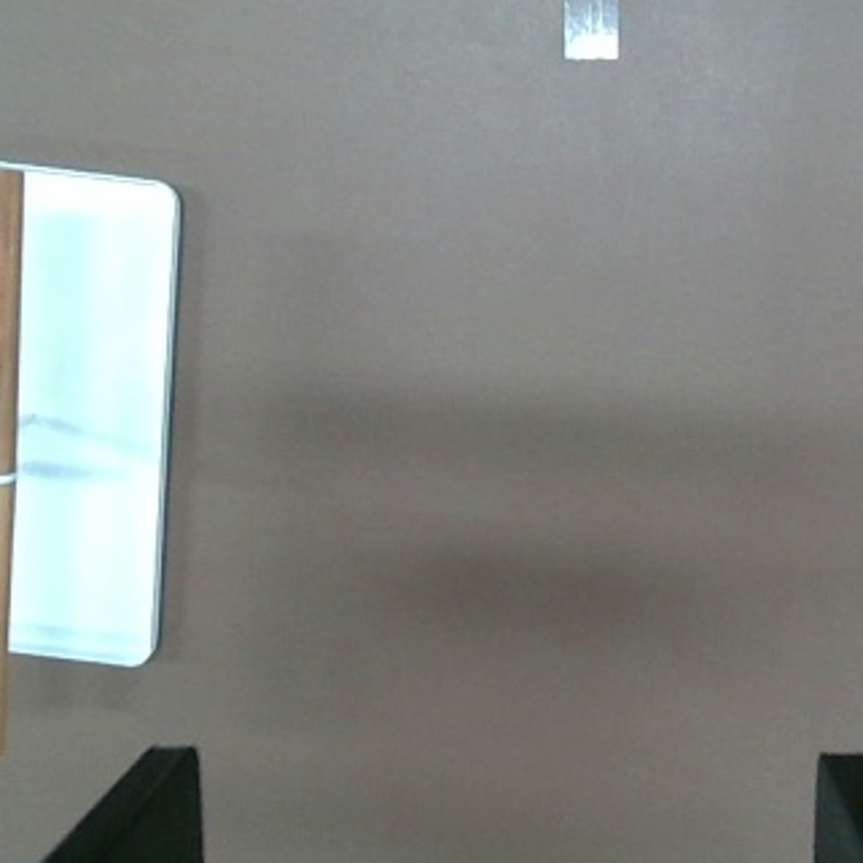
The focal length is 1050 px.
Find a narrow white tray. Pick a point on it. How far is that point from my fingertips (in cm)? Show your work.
Where the fingertips would meet: pixel (513, 773), depth ≈ 16.4 cm
Narrow white tray: pixel (100, 232), depth ≈ 48.9 cm
Ahead = object depth - fingertip depth = 48.9 - 16.4 = 32.5 cm
Right of the fingertips ≈ -21.5 cm
Down from the fingertips ≈ -13.2 cm
Total distance = sqrt(ahead^2 + right^2 + down^2) = sqrt(32.5^2 + (-21.5)^2 + (-13.2)^2) = 41.1 cm
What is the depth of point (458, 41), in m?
0.480
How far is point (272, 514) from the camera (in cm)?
51.6
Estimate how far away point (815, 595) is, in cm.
52.1
